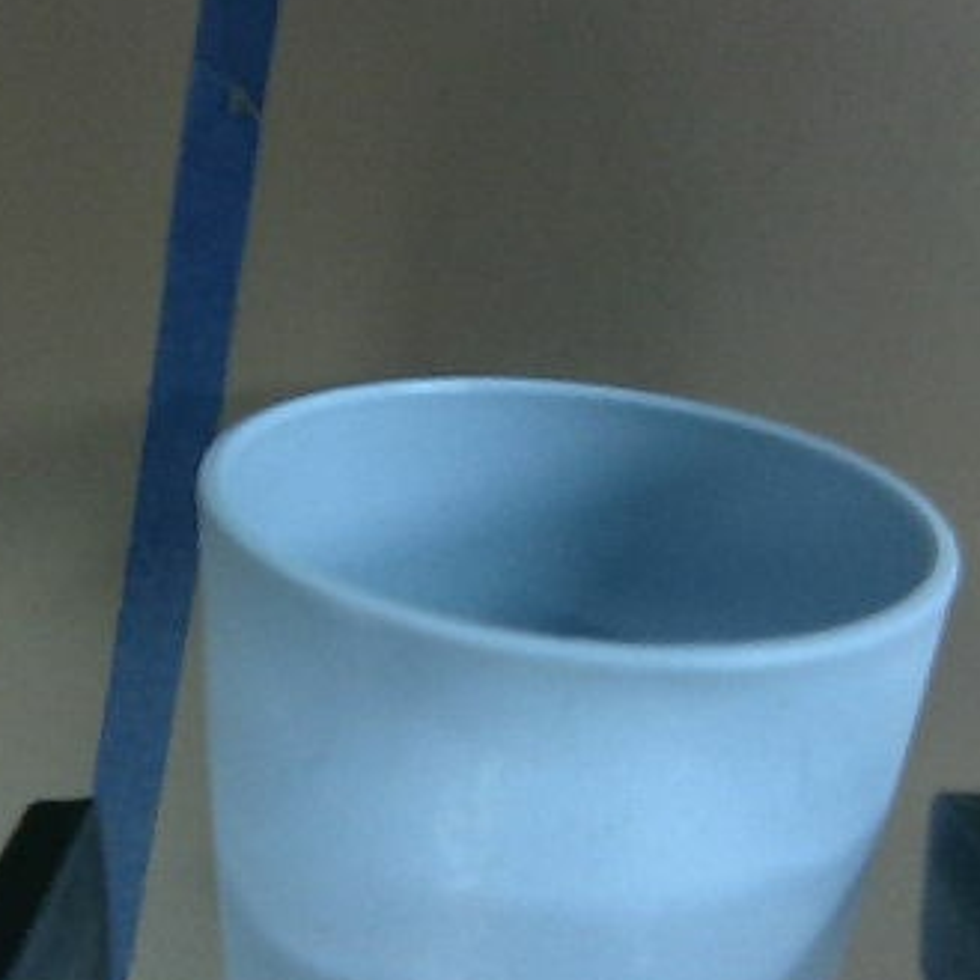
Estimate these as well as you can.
* **gripper centering move for the cup @ 573,656 (centimetres; use signs: + is right and up):** [0.4, 3.1]
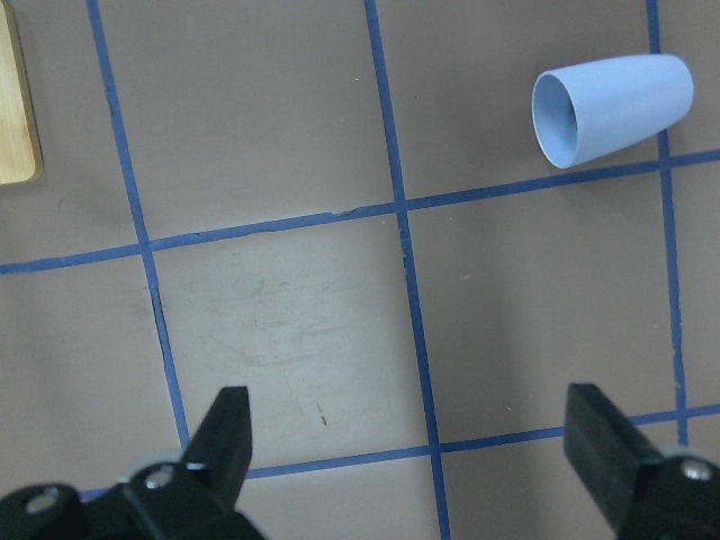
* **gripper centering move for the cup @ 596,107 (centimetres; positive means right and up):** [15.3, 10.8]
